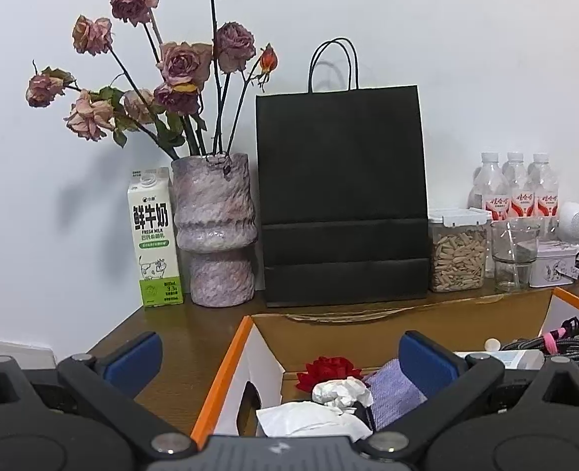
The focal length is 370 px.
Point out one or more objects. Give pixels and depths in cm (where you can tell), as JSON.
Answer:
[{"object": "orange-edged cardboard box", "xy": [220, 377], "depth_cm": 23.3}, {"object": "milk carton", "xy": [155, 240], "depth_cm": 60.0}, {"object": "glass", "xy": [514, 253]}, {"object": "seed jar", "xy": [457, 253], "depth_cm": 55.8}, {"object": "black paper bag", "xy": [342, 198], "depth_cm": 55.8}]

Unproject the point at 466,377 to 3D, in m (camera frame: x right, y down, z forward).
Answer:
(0.045, 0.036, 0.082)

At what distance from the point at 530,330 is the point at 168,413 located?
382 mm

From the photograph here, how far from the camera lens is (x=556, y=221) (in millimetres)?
594

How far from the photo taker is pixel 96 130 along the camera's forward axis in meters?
0.457

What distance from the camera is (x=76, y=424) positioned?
56mm

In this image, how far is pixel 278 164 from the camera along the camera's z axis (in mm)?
559

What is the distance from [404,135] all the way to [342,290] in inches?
10.10

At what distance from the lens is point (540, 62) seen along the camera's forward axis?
23.16 inches

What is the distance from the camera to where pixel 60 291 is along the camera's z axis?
743mm

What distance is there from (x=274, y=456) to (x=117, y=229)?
0.743 metres

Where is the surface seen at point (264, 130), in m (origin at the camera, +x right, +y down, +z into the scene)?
(-0.038, -0.160, 0.556)

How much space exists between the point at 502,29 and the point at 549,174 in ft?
1.019

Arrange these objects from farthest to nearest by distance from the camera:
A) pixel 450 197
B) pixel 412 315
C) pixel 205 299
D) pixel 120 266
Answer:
pixel 120 266, pixel 450 197, pixel 205 299, pixel 412 315

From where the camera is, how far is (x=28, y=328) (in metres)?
0.770

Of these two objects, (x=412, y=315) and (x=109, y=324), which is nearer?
(x=412, y=315)

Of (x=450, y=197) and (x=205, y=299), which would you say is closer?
(x=205, y=299)

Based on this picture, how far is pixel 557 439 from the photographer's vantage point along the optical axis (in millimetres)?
48
